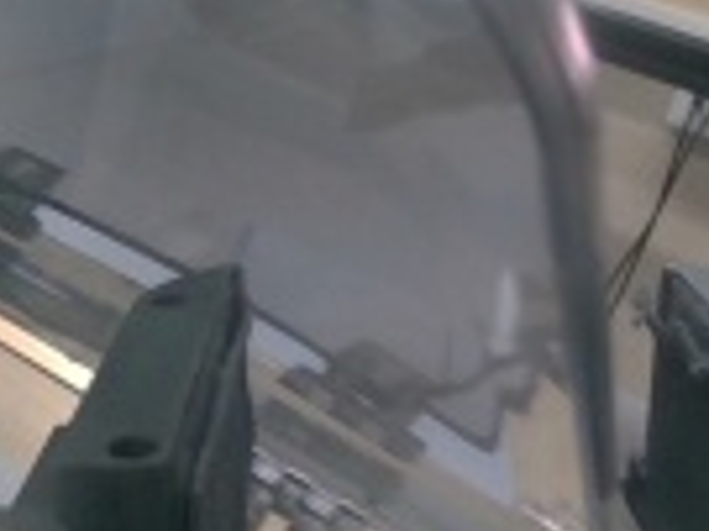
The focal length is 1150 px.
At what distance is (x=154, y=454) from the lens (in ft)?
0.241

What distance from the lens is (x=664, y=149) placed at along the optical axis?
1314mm

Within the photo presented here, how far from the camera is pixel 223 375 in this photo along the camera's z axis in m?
0.085

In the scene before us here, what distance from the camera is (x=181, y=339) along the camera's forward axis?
87 mm

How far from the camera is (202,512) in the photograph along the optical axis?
0.073m

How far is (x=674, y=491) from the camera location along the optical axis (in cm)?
9.1

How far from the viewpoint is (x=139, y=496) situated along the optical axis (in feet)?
0.235

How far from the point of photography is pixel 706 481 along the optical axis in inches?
3.39
